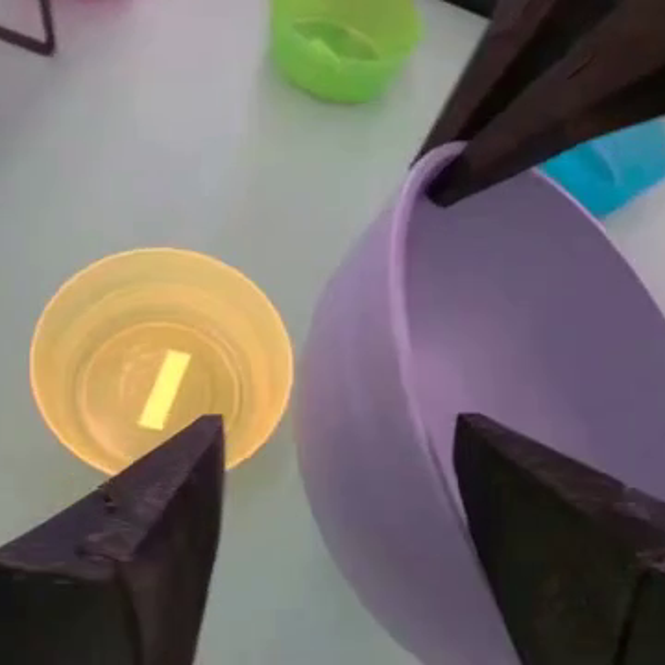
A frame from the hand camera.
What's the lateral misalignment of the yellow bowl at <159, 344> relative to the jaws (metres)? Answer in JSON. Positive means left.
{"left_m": 0.079}

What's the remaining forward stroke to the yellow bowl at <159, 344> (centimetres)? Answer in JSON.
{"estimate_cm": 20.6}

